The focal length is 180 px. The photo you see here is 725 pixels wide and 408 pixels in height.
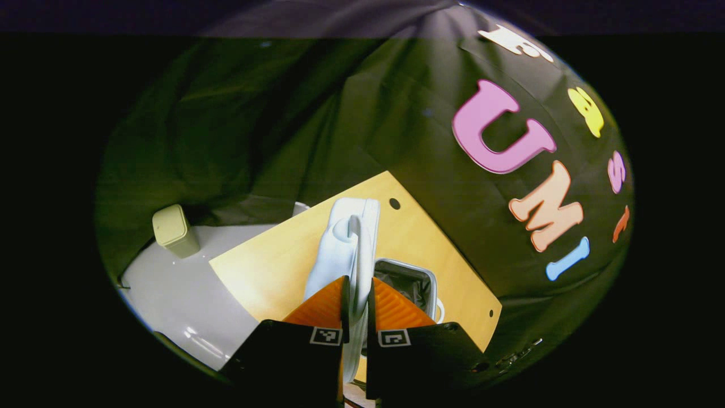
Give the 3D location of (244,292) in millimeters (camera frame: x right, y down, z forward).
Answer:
(-232, 192, 265)

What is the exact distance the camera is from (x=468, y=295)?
57.9cm

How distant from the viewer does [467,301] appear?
0.56 metres

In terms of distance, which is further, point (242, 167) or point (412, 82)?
point (242, 167)

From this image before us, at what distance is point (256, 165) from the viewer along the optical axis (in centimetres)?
70.4

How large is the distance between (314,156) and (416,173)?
1.738ft

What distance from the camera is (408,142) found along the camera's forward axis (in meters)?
0.62

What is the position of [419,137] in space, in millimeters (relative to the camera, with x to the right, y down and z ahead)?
(206, -282, 581)

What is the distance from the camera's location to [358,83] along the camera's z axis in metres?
0.57

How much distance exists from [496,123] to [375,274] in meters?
0.60

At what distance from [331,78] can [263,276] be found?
2.449ft

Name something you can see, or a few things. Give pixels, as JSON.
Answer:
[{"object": "small beige bin", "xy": [174, 229]}, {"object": "white floor", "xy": [182, 294]}]

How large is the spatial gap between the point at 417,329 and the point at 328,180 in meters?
0.98

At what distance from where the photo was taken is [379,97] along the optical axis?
0.58m

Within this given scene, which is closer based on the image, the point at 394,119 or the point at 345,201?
the point at 345,201

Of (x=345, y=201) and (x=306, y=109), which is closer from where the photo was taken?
(x=345, y=201)

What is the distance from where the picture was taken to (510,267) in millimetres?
544

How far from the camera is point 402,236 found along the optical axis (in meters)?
0.60
